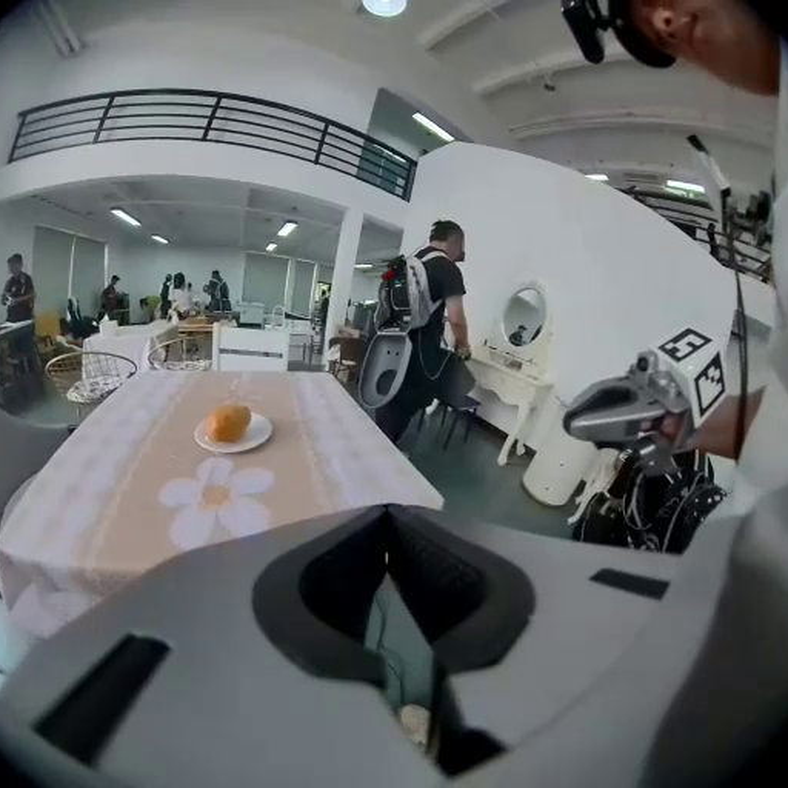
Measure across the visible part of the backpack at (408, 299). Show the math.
Real span ≈ 39.9 cm
Edge pixels: (406, 332), (411, 256)
Span in the image = √((411 − 406)² + (332 − 256)²) = 76 px
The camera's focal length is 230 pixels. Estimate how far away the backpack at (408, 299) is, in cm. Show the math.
Distance from the camera = focal length × real span ÷ span in the image = 230 × 39.9 ÷ 76 = 120.8 cm
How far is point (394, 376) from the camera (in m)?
1.270
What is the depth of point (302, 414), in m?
0.552
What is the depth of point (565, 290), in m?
1.642
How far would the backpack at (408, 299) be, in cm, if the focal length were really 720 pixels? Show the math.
Distance from the camera = focal length × real span ÷ span in the image = 720 × 39.9 ÷ 76 = 378.0 cm
